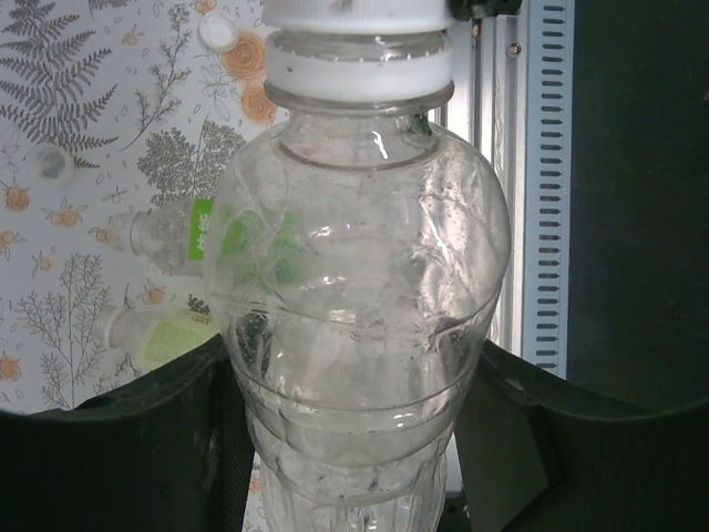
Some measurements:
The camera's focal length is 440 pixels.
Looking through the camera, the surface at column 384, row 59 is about 6.2 cm away.
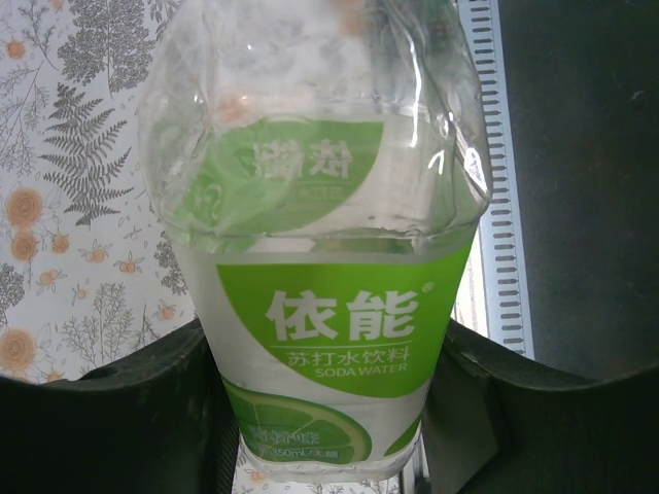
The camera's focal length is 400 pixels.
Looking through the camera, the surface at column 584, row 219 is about 38.3 cm away.
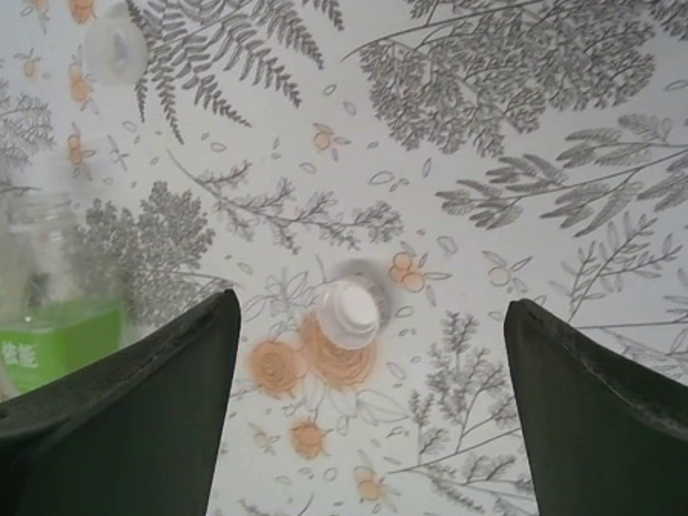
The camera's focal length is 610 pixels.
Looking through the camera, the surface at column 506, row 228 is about 22.7 cm away.
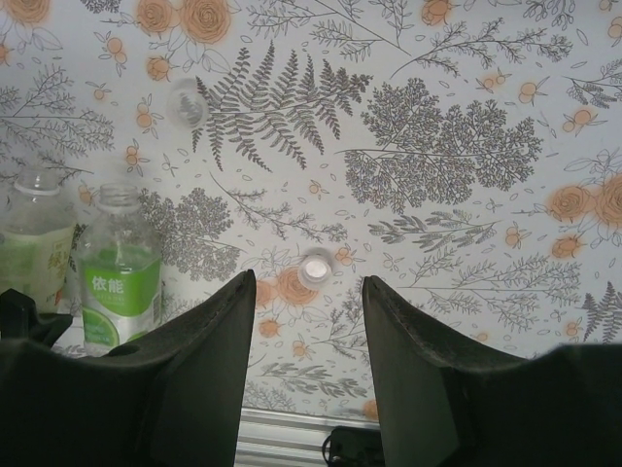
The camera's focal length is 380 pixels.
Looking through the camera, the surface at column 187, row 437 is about 7.1 cm away.
